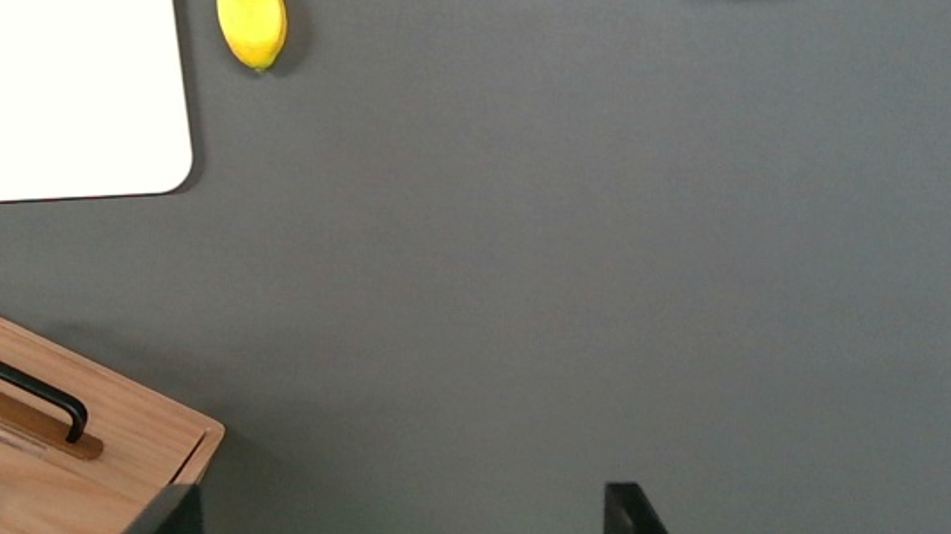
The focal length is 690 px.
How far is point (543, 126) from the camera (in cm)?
63.5
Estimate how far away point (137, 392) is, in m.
0.670
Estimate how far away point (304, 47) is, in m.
0.613
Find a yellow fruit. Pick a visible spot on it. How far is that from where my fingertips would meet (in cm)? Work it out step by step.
Where the fingertips would meet: at (396, 496), depth ≈ 15.5 cm
Yellow fruit: at (251, 7), depth ≈ 57.3 cm
Ahead = object depth − fingertip depth = 57.3 − 15.5 = 41.8 cm
Right of the fingertips ≈ -14.9 cm
Down from the fingertips ≈ -26.7 cm
Total distance = √(ahead² + right² + down²) = √(41.8² + (-14.9)² + (-26.7)²) = 51.8 cm
